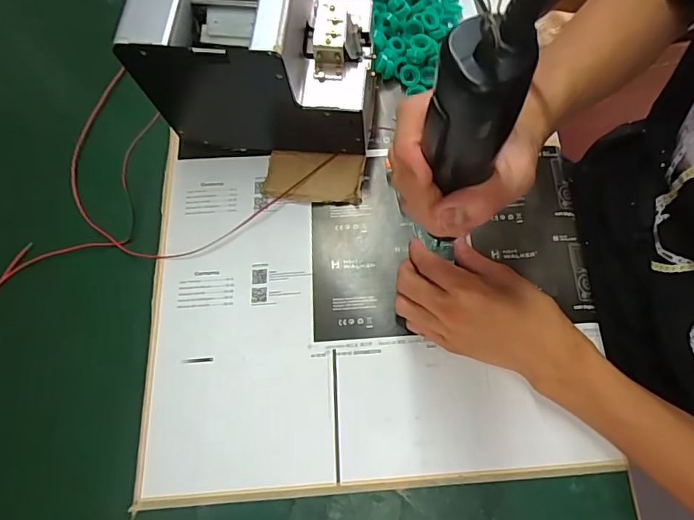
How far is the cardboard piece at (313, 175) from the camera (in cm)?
47.2
